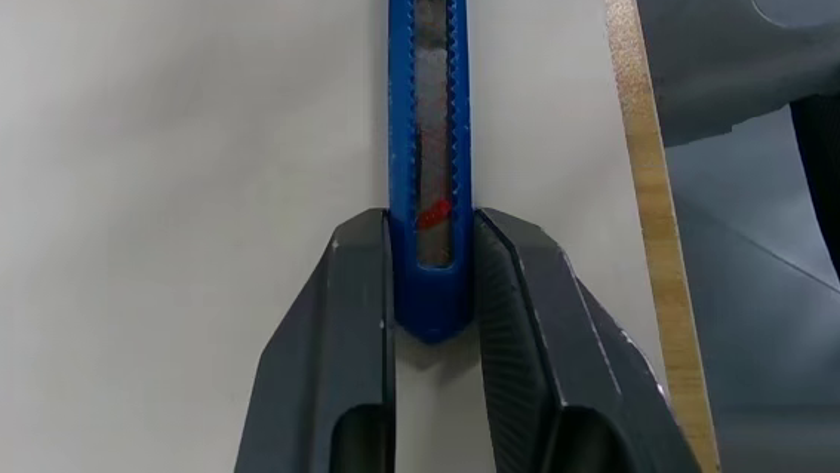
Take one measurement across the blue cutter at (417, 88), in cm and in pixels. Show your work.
Physical size ≈ 1.5 cm
Endpoints: (388, 88), (468, 88)
Size in pixels = 468 − 388 = 80 px
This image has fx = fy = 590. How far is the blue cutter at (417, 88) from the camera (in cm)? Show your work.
Distance from the camera = focal length × physical size ÷ size in pixels = 590 × 1.5 ÷ 80 = 11.1 cm
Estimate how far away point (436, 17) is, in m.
0.110
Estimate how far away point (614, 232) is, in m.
0.097
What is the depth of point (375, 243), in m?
0.081
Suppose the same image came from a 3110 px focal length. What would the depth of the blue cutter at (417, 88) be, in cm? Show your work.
Distance from the camera = focal length × physical size ÷ size in pixels = 3110 × 1.5 ÷ 80 = 58.3 cm
